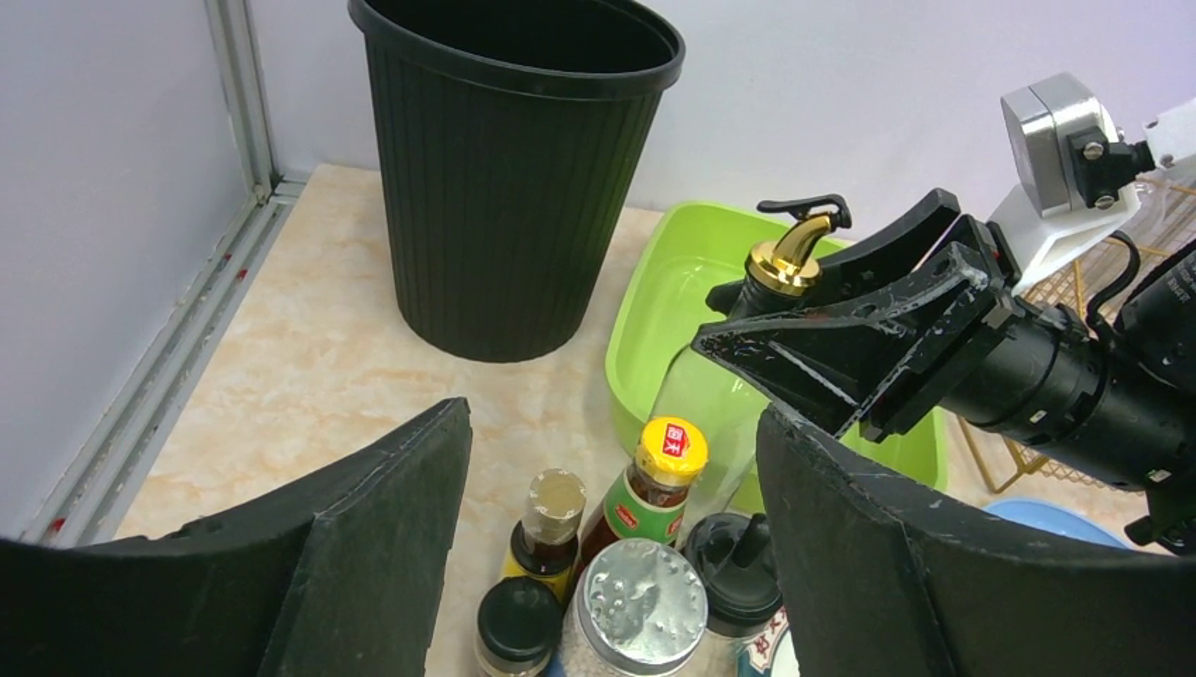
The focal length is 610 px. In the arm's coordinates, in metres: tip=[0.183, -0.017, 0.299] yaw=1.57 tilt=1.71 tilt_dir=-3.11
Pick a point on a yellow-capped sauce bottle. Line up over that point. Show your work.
Yellow-capped sauce bottle: pixel (663, 473)
Where the gripper would land: below the picture
Gap right in the picture ≈ 0.048 m
Gap up in the picture ≈ 0.067 m
Picture right, in the arm's axes = (cos(yaw), sin(yaw)) = (cos(1.57), sin(1.57)) = (0.001, 1.000)
Picture up, in the arm's axes = (-sin(yaw), cos(yaw)) = (-1.000, 0.001)
Move = gap right × picture right + gap up × picture up = 0.048 × (0.001, 1.000) + 0.067 × (-1.000, 0.001) = (-0.067, 0.048) m
Goal = tip + move = (0.183, -0.017) + (-0.067, 0.048) = (0.116, 0.031) m
Length of the move = √((-0.067)² + 0.048²) = 0.082 m
Lined up before moving (within 0.02 m)? 0.082 ≥ 0.02, so no
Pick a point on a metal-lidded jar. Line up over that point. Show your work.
Metal-lidded jar: pixel (642, 608)
Where the gripper would land: below the picture
Gap right in the picture ≈ 0.045 m
Gap up in the picture ≈ 0.021 m
Picture right, in the arm's axes = (cos(yaw), sin(yaw)) = (cos(1.57), sin(1.57)) = (0.001, 1.000)
Picture up, in the arm's axes = (-sin(yaw), cos(yaw)) = (-1.000, 0.001)
Move = gap right × picture right + gap up × picture up = 0.045 × (0.001, 1.000) + 0.021 × (-1.000, 0.001) = (-0.021, 0.045) m
Goal = tip + move = (0.183, -0.017) + (-0.021, 0.045) = (0.162, 0.028) m
Length of the move = √((-0.021)² + 0.045²) = 0.050 m
Lined up before moving (within 0.02 m)? 0.050 ≥ 0.02, so no
